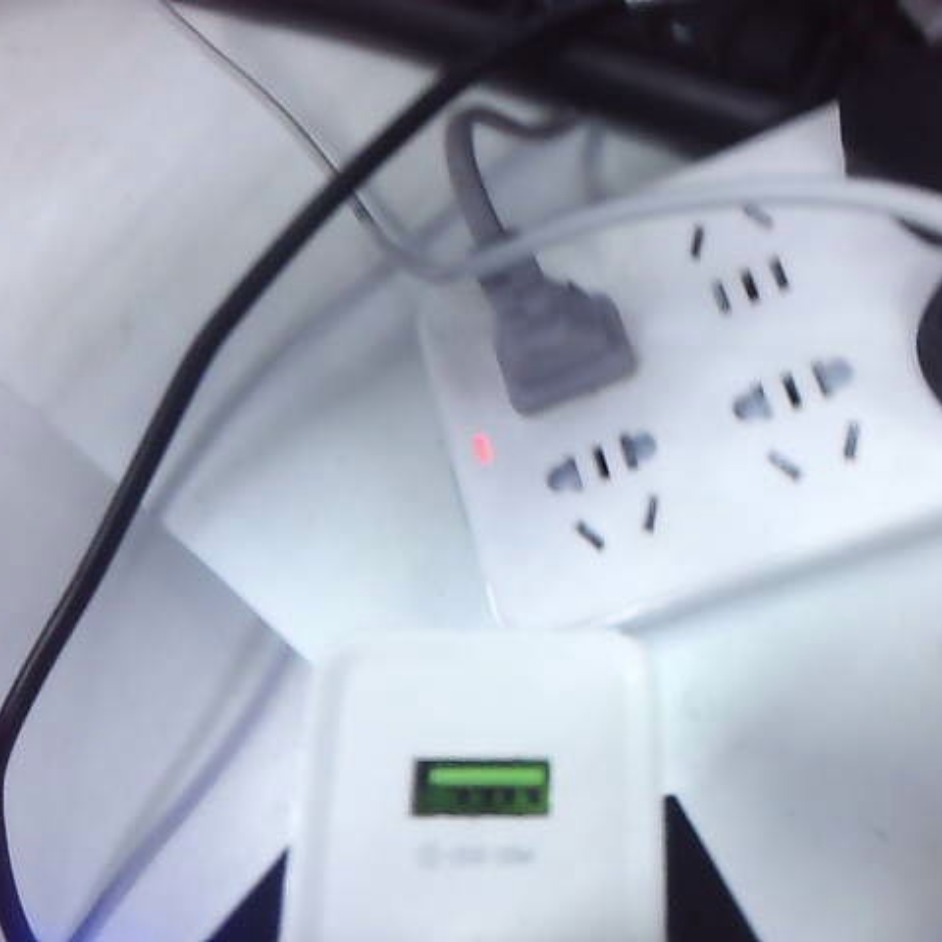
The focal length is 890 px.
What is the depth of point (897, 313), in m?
0.179
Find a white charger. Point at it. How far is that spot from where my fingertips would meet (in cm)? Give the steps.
Where the fingertips would meet: at (502, 815), depth ≈ 9.6 cm
White charger: at (481, 803), depth ≈ 7.7 cm
Ahead = object depth - fingertip depth = 7.7 - 9.6 = -1.9 cm
Right of the fingertips ≈ 0.0 cm
Down from the fingertips ≈ -0.8 cm
Total distance = sqrt(ahead^2 + right^2 + down^2) = sqrt((-1.9)^2 + 0.0^2 + (-0.8)^2) = 2.1 cm
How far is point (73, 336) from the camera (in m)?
0.272
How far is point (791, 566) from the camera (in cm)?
17.8
